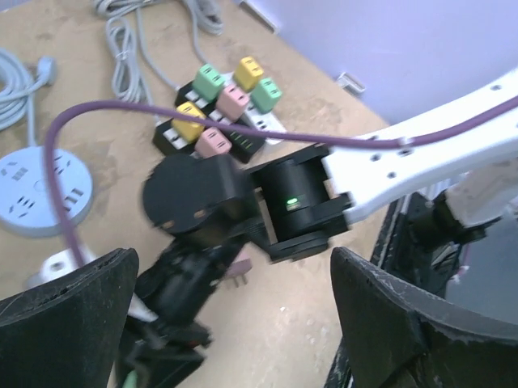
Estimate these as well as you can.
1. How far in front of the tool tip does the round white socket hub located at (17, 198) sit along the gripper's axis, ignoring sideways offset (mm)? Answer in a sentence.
The approach-axis offset between the TCP and the round white socket hub located at (17, 198) is 177 millimetres.
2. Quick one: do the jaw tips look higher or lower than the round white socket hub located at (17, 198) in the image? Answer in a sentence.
In the image, the jaw tips appear lower than the round white socket hub located at (17, 198).
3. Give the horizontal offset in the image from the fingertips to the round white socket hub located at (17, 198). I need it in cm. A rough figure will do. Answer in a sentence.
With respect to the gripper tips, the lateral displacement of the round white socket hub located at (17, 198) is 25 centimetres to the left.
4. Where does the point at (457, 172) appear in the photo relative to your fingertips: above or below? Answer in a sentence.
In the photo, the point at (457, 172) is above the fingertips.
